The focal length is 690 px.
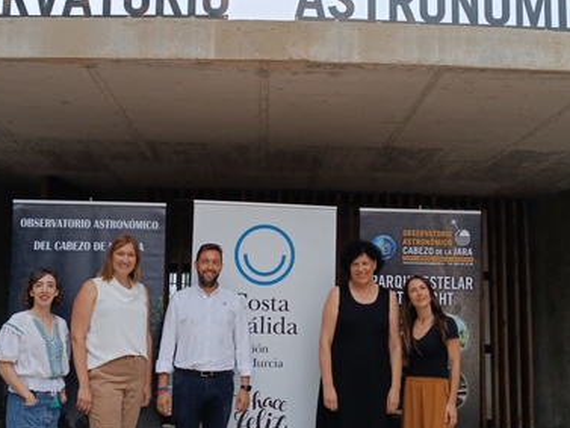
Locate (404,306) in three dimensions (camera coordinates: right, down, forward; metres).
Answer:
(0.71, 0.55, 4.10)

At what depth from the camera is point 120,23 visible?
3.92 meters

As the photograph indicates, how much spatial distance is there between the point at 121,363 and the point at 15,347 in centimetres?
54

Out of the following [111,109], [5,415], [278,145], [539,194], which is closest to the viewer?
[5,415]

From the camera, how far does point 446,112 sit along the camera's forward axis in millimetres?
4837

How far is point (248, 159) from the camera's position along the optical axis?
6338 mm

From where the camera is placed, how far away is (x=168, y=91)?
14.8 ft

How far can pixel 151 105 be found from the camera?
4.80 m

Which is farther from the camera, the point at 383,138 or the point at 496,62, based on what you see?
the point at 383,138

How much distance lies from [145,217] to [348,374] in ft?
5.06

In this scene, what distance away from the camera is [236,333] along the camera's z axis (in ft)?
12.9

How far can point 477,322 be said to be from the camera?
14.6ft

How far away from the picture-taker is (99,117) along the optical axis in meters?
5.07

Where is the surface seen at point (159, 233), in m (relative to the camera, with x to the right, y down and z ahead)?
(-0.77, 0.12, 4.22)

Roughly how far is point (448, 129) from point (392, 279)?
1.44 meters

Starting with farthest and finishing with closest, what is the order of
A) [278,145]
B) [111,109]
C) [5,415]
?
[278,145] > [111,109] > [5,415]

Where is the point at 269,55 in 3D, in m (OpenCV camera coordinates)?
(-0.09, -0.89, 3.92)

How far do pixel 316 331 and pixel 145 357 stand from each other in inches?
44.0

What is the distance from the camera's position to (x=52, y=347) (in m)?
3.52

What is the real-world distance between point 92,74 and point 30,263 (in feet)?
3.94

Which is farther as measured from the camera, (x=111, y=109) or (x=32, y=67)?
(x=111, y=109)

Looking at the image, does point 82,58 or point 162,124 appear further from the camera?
point 162,124

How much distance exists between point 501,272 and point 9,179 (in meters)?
5.82
